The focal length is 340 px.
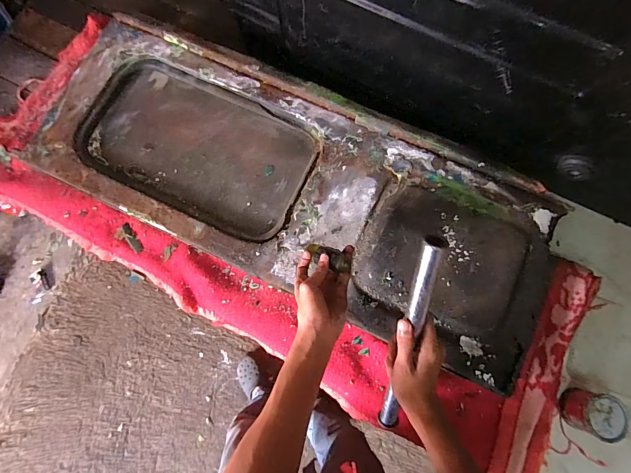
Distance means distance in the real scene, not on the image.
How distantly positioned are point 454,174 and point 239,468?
575mm

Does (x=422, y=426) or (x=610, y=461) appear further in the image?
(x=610, y=461)

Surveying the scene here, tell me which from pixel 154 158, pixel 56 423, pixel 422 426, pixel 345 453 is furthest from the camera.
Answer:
pixel 56 423

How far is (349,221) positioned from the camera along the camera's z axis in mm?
634

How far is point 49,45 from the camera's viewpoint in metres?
0.798

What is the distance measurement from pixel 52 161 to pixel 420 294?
70.7cm

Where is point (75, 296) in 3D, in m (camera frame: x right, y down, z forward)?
(-0.923, 0.232, 1.317)

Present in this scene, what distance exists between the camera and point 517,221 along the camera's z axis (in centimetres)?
62.4

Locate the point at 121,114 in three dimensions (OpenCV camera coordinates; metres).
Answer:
(-0.394, -0.247, 0.694)

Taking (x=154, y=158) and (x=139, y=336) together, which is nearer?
(x=154, y=158)

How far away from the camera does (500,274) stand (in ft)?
1.991

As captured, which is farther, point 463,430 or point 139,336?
point 139,336

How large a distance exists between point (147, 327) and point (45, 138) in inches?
33.18

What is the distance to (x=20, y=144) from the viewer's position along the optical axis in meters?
0.718

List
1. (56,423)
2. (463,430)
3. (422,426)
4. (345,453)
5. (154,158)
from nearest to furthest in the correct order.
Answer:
(422,426) → (463,430) → (154,158) → (345,453) → (56,423)

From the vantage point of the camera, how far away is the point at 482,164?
633 mm

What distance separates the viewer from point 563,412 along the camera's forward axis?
0.618 meters

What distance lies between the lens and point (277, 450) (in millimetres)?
381

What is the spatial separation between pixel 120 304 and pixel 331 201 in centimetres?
107.3

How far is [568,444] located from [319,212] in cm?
61.1

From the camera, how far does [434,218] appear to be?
63.1cm

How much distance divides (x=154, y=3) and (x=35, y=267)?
1.184m

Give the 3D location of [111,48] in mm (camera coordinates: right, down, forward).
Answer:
(-420, -387, 702)
